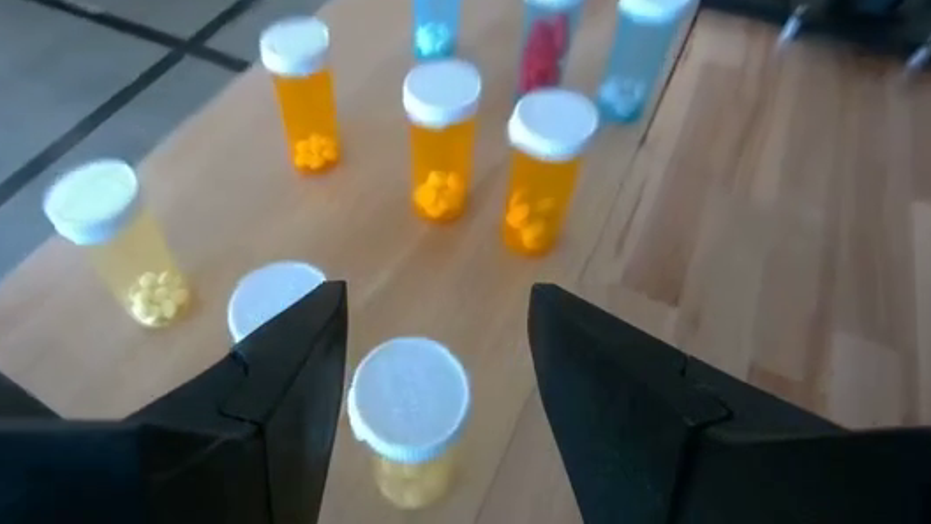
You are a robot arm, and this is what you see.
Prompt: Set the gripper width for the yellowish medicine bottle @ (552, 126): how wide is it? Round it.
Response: 1 inch.

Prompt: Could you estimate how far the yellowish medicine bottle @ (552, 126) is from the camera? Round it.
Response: 7 inches.

